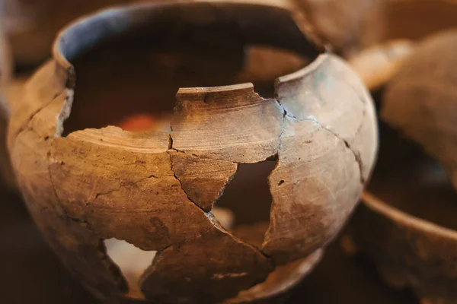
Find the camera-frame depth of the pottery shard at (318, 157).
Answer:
About 0.381 meters.
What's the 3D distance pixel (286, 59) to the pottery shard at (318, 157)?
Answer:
About 0.160 meters.
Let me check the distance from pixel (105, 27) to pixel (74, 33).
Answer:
About 0.038 meters.
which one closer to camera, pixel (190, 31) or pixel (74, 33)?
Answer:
Pixel (74, 33).
